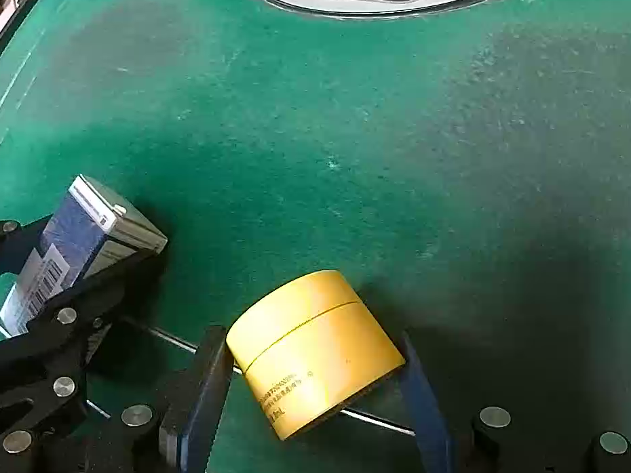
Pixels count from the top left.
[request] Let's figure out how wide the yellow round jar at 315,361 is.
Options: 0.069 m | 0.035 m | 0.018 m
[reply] 0.035 m
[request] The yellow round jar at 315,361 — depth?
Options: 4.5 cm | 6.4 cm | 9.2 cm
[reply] 9.2 cm
